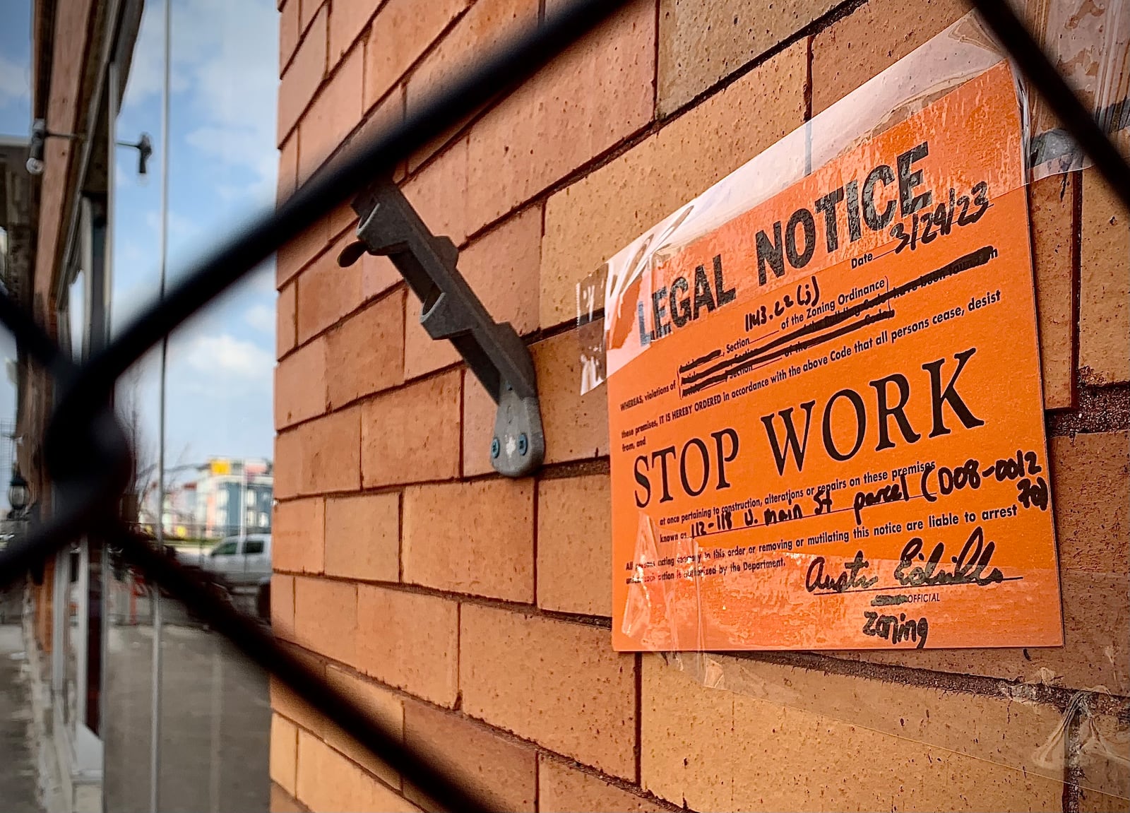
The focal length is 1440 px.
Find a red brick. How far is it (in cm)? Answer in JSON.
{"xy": [664, 175], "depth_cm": 73.3}
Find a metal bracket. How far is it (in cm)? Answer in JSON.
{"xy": [455, 320], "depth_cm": 78.4}
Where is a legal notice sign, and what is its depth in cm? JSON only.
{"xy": [840, 402], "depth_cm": 61.2}
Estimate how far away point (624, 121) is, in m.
0.77
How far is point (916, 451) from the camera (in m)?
0.58
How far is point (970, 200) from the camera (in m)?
0.57
